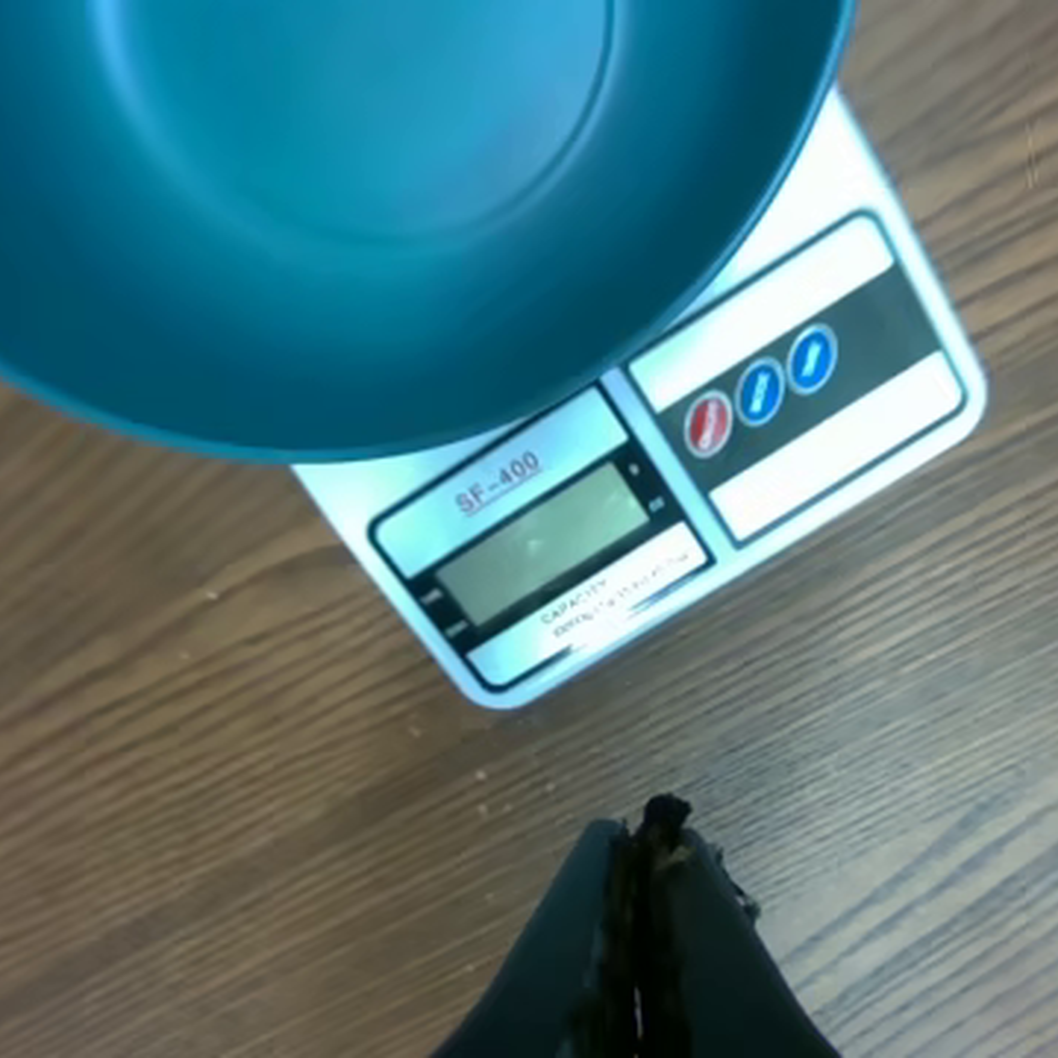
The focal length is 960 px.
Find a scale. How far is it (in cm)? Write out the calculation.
Pixel: (542, 533)
Opposite edges: (399, 613), (920, 249)
Size in the image = sqrt((920 - 399)^2 + (613 - 249)^2) = 636 px
Physical size ≈ 15.1 cm
Distance from the camera = focal length * physical size / size in the image = 960 * 15.1 / 636 = 22.8 cm
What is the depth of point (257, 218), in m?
0.197
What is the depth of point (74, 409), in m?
0.141
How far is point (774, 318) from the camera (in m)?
0.221
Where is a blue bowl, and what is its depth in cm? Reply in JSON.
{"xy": [301, 224], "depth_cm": 19.9}
